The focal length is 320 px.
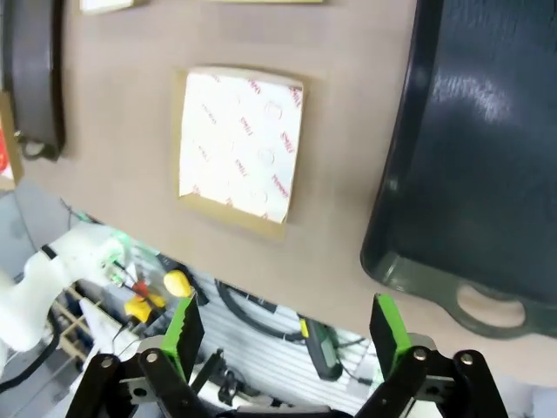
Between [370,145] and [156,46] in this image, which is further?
[156,46]

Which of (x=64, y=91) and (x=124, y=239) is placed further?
(x=124, y=239)

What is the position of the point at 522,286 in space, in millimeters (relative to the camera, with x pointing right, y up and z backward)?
(230, -67, -236)

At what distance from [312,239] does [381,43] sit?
0.196m

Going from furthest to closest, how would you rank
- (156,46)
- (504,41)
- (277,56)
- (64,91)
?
(64,91), (156,46), (277,56), (504,41)

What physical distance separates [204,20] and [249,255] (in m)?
0.260

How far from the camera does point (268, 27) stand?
0.239m

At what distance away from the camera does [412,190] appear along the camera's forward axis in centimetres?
24.8

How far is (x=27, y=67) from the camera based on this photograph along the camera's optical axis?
1.330ft

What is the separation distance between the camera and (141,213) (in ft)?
1.370

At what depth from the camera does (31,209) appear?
2609 millimetres

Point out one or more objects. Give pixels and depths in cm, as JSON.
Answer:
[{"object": "tray", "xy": [487, 148], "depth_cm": 20.5}]

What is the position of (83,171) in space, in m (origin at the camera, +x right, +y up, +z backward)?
(-0.324, 0.074, -0.442)

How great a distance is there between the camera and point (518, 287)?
23.9cm

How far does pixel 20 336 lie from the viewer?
17.70 inches

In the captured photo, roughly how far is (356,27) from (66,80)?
0.429 metres

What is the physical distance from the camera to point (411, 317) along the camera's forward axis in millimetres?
309

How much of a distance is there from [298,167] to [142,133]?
0.204 metres
